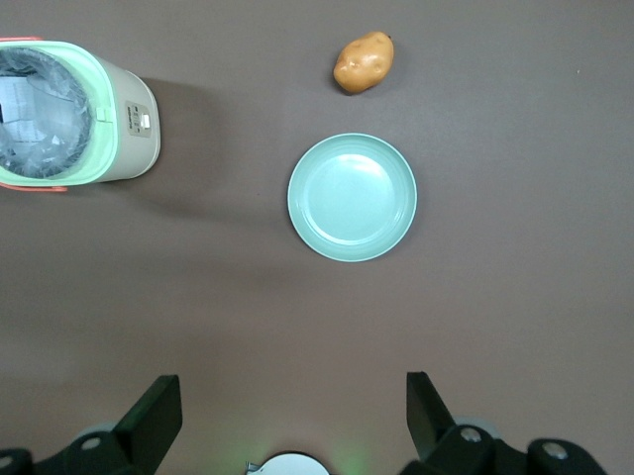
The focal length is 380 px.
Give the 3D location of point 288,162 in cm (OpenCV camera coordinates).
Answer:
(-5.1, -11.9, 60.0)

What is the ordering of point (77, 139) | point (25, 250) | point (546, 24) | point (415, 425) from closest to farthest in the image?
point (415, 425) → point (77, 139) → point (546, 24) → point (25, 250)

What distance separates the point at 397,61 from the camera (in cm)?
56.7

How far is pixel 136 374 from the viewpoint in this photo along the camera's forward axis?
0.68 meters

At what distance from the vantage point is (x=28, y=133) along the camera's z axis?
422 mm

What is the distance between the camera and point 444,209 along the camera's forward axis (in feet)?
1.99

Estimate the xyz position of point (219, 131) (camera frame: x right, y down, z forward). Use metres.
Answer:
(-0.159, -0.167, 0.593)

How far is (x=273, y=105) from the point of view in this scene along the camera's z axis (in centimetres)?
58.4

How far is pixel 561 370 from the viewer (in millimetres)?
655

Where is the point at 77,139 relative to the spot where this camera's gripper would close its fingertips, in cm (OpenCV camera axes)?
(-26.5, -16.6, 27.2)

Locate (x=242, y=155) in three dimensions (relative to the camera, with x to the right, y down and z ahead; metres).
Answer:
(-0.124, -0.130, 0.599)

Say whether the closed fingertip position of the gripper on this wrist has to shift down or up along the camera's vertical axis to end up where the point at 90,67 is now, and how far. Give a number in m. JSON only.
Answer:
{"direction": "up", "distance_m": 0.244}

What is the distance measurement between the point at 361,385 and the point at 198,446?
32.4cm

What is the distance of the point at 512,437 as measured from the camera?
0.68m

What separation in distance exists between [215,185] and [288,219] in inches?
5.06

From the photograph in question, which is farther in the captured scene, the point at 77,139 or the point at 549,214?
the point at 549,214

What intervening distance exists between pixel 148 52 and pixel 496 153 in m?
0.56

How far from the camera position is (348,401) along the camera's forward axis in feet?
2.21

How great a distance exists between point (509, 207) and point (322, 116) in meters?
0.33

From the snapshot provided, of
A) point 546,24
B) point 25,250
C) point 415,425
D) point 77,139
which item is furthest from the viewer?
point 25,250

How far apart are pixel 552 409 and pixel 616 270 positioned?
0.27 meters

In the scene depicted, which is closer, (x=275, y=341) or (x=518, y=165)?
(x=518, y=165)

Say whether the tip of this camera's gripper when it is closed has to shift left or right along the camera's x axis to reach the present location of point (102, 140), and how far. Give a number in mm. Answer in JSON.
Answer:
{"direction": "left", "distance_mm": 242}

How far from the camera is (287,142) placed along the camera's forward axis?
1.948ft

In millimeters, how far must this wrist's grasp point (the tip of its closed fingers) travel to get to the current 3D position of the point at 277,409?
587

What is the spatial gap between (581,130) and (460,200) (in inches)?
8.22

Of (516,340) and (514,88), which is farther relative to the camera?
(516,340)
